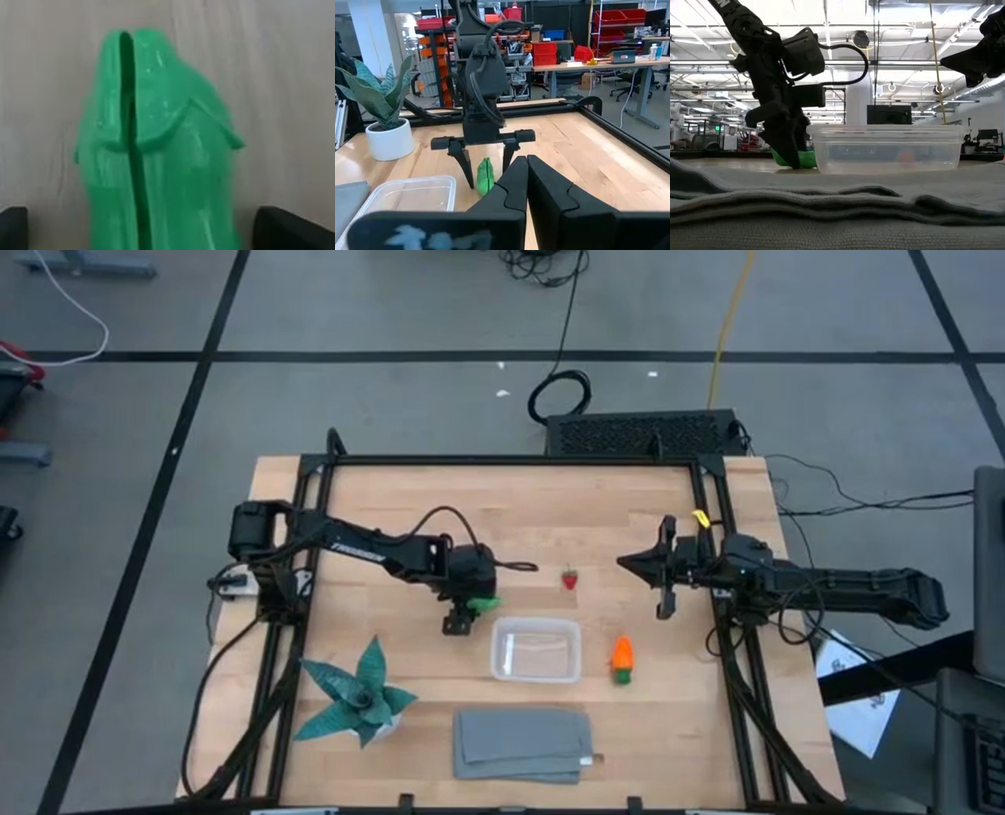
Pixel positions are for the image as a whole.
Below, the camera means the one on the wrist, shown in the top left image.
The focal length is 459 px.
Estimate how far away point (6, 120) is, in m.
0.106
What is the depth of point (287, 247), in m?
0.092
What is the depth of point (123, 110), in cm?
8.3
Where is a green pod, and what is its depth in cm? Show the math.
Position in the image: (154, 218)
Edge pixels: (90, 218), (234, 213)
Size in the image = √((234 − 90)² + (218 − 213)²) = 144 px
Actual size ≈ 2.7 cm
Distance from the camera = focal length × actual size ÷ size in the image = 459 × 2.7 ÷ 144 = 8.6 cm
